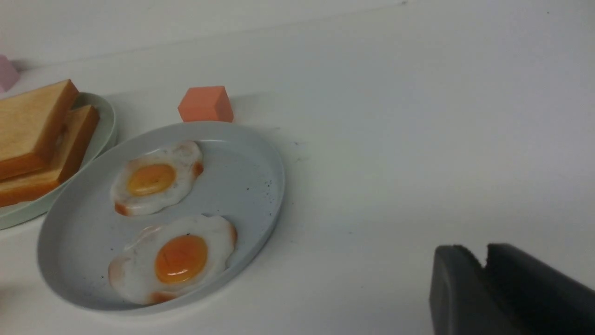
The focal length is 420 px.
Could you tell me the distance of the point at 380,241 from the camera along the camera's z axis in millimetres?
286

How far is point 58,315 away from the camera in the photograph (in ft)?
0.932

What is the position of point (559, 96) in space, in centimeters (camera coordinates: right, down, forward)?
(21.7, -6.8, 36.5)

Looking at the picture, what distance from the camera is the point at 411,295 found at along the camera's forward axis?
0.835 ft

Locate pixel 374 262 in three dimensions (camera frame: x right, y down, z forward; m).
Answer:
(0.044, 0.057, 0.274)

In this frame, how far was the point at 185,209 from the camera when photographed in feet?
1.088

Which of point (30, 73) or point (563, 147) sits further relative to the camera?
point (30, 73)

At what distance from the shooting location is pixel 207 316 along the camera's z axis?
0.266 metres

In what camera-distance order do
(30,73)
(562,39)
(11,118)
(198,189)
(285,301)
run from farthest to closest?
(30,73), (562,39), (11,118), (198,189), (285,301)

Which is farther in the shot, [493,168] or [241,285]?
[493,168]

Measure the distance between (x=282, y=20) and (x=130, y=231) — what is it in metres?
0.349

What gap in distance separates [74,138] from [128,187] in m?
0.098

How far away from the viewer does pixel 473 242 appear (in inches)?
10.78

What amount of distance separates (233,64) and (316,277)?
313 millimetres

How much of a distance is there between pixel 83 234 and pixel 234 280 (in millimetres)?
135

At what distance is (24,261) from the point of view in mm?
325

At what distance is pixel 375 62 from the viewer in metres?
0.450

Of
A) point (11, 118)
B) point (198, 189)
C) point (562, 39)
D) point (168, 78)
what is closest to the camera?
point (198, 189)

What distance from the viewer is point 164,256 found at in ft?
0.953

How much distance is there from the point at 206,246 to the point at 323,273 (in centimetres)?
8.4

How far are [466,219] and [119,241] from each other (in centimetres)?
25.2

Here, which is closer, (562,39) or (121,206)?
(121,206)

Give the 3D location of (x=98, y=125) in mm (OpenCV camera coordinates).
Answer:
(-216, -51, 439)
